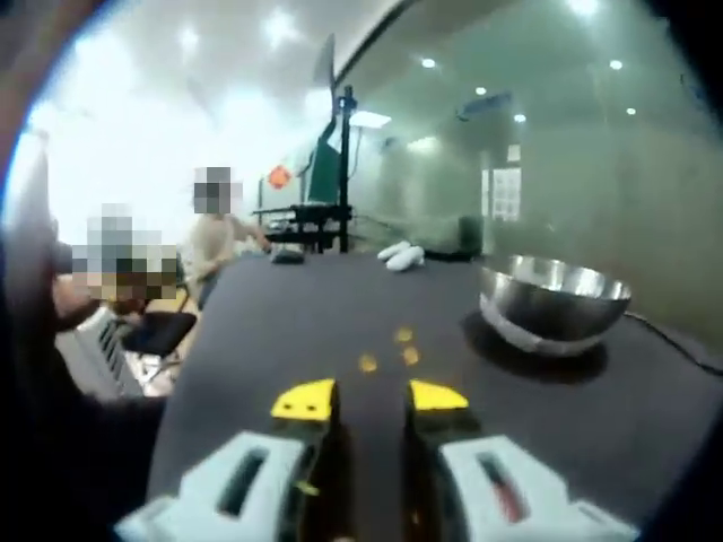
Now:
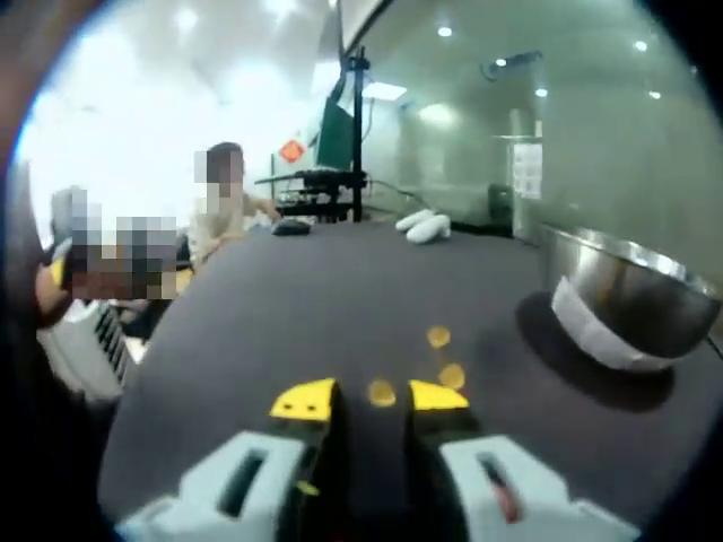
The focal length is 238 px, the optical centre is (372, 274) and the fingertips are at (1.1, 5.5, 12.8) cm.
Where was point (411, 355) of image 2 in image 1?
[387, 360]
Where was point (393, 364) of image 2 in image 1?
[373, 367]
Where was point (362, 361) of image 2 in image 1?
[348, 365]
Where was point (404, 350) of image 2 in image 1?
[382, 357]
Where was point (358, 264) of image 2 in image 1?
[347, 290]
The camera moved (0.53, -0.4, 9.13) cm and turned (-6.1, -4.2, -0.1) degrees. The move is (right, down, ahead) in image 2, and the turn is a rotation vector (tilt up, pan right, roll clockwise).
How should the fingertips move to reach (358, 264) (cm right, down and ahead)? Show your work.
Match in image 1: (347, 290)
Lens distortion: small
With the camera's turn undone = (347, 290) rotated by (6.1, 4.2, 0.1) degrees = (365, 265)
Parallax in x = 365 − 358 = 7 px, too small to triangulate
Estimated depth ≈ 33.5 cm
Right of the camera = (x − centre x) × depth / focal length = (358 − 372) × 33.5 / 238 = -2.0 cm
Down from the camera = (y − centre y) × depth / focal length = (264 − 274) × 33.5 / 238 = -1.4 cm
From the fingertips = (right, down, depth) − fingertips = (-2.0, -1.4, 33.5) − (1.1, 5.5, 12.8) = (-3.1, -6.9, 20.7) cm
Between the fingers? no
